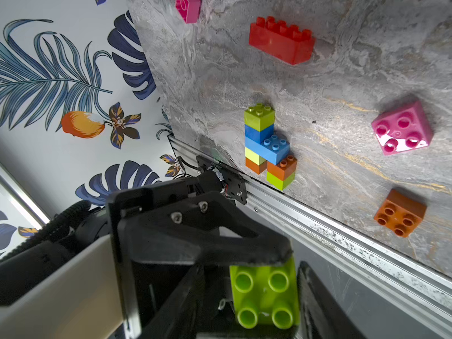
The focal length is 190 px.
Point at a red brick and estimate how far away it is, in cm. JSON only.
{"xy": [282, 39], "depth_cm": 18.1}
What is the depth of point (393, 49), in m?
0.151
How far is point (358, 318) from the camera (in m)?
0.331
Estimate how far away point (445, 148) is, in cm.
15.4
